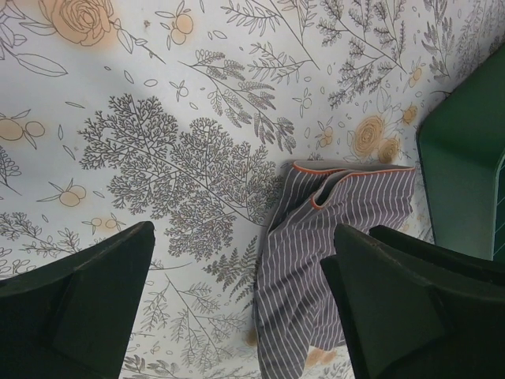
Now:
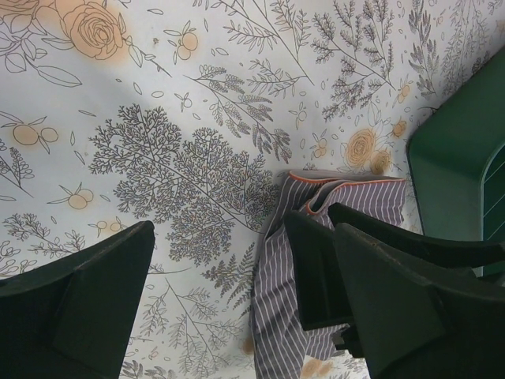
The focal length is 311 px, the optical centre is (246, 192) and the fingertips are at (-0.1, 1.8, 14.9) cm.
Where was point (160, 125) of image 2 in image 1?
[155, 116]
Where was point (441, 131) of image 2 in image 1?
[454, 117]
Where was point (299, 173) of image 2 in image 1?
[303, 164]
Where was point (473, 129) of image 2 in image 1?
[489, 115]
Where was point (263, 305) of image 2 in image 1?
[267, 298]
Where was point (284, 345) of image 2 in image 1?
[288, 338]
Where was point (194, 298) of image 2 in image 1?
[195, 293]
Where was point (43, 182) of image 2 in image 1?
[31, 179]
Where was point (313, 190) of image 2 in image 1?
[318, 181]
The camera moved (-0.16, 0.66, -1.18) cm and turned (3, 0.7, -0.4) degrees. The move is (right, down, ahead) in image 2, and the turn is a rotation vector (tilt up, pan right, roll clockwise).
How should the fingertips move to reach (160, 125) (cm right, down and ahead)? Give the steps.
Same point in image 1: (155, 116)
Lens distortion: small
Without the rotation = (155, 116) rotated by (-3, -0.7, 0.4) degrees = (152, 132)
Parallax in x = 152 - 160 = -8 px, too small to triangulate
Estimated depth ≈ 19.9 cm
Right of the camera = (x - centre x) · depth / focal length = (160 - 246) · 19.9 / 311 = -5.5 cm
Down from the camera = (y - centre y) · depth / focal length = (125 - 192) · 19.9 / 311 = -4.3 cm
Offset = (right, down, depth) - fingertips = (-5.5, -4.3, 19.9) - (-0.1, 1.8, 14.9) = (-5.4, -6.1, 5.0) cm
Between the fingers? no
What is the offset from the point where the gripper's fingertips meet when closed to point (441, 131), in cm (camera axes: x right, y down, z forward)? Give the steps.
Same point in image 1: (454, 117)
Lens distortion: small
Without the rotation = (454, 117) rotated by (-3, -0.7, 0.4) degrees = (447, 136)
Parallax in x = 447 - 441 = 6 px, too small to triangulate
Estimated depth ≈ 30.8 cm
Right of the camera ≈ 19.6 cm
Down from the camera ≈ -6.1 cm
Offset = (right, down, depth) - fingertips = (19.6, -6.1, 30.8) - (-0.1, 1.8, 14.9) = (19.7, -7.9, 15.9) cm
Between the fingers? no
